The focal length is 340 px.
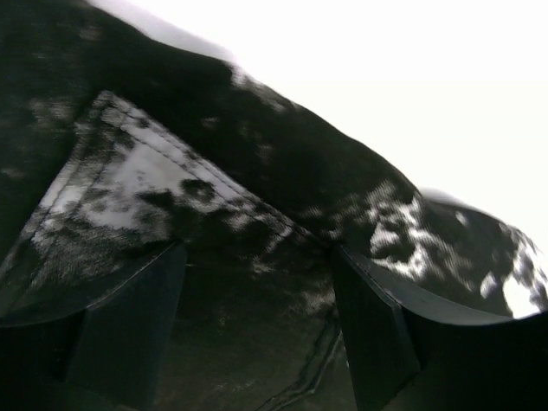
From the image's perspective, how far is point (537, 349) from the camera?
0.040m

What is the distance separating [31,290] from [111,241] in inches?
1.35

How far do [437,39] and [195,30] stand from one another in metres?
0.099

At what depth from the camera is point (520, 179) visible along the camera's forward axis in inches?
6.93

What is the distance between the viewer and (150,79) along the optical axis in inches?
4.70

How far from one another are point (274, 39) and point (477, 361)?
0.123 metres

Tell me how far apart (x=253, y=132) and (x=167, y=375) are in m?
0.122

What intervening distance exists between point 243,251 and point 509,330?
4.49 inches

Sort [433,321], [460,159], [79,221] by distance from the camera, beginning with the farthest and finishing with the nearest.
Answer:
[460,159] → [79,221] → [433,321]

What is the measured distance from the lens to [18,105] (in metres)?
0.114

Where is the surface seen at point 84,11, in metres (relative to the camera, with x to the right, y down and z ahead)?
(-0.063, -0.064, 0.111)

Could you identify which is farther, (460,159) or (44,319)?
(460,159)

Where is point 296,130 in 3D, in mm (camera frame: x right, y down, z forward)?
(9, -29, 133)

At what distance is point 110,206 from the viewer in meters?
0.130

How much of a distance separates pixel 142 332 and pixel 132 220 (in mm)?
48

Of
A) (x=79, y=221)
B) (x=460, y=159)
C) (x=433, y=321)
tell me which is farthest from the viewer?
(x=460, y=159)

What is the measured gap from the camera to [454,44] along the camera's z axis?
14.4cm

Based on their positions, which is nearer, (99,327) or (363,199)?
(99,327)

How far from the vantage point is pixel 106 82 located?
0.117 metres

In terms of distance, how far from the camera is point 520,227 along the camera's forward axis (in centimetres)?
18.8

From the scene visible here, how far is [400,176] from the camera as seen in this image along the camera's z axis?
0.147m

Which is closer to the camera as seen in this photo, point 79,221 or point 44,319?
point 44,319

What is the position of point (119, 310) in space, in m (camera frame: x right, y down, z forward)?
(-0.041, 0.028, 0.087)
